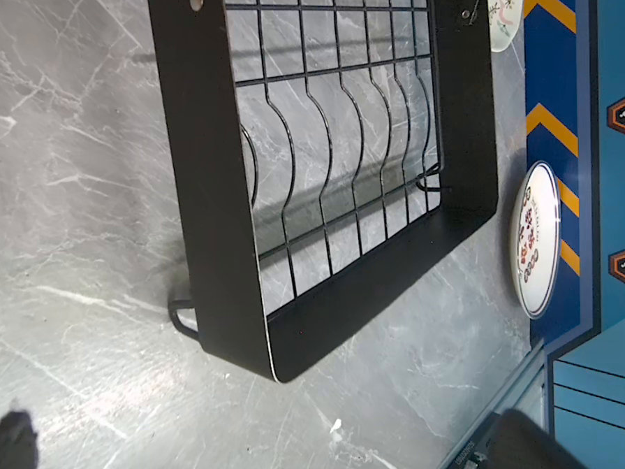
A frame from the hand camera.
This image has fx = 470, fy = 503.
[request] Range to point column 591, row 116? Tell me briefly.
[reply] Maybe 695 millimeters.
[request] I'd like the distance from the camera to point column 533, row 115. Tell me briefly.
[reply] Estimated at 739 millimeters.
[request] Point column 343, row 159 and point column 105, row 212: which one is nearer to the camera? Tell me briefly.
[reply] Should be point column 105, row 212.
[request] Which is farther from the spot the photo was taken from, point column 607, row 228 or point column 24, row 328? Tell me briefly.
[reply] Point column 607, row 228, I'd say.
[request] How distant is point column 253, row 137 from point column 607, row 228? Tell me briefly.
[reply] Close to 632 millimeters.
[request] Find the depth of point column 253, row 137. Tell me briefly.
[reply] Point column 253, row 137 sits about 279 millimeters away.
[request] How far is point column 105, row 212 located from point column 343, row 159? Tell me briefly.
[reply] I get 188 millimeters.
